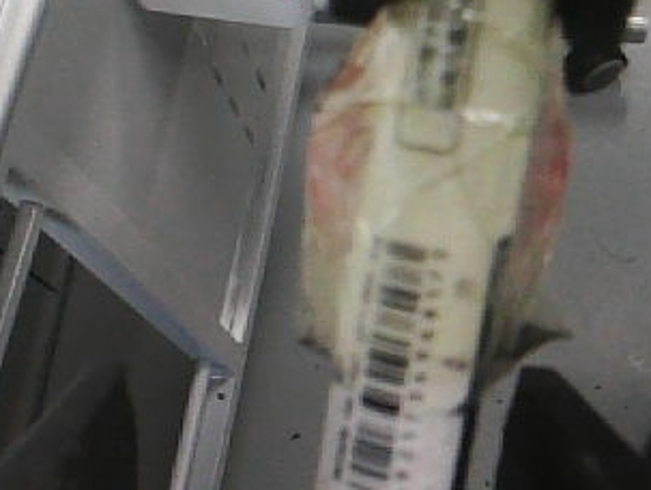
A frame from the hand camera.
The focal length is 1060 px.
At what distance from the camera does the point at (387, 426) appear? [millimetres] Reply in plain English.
The estimated depth of the point at (387, 426) from the camera is 97 millimetres.

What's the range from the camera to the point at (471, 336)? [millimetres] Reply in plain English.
Relative to the camera, the point at (471, 336) sits at a depth of 95 millimetres.

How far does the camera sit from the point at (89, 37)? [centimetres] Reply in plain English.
From where the picture was taken, the point at (89, 37) is about 41.9 centimetres away.

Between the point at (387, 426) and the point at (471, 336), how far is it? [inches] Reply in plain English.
The 3D distance between the point at (471, 336) and the point at (387, 426) comes to 0.4 inches.

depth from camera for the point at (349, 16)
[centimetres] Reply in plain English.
The camera is separated from the point at (349, 16) by 9.6 centimetres.

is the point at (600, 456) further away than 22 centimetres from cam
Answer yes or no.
no

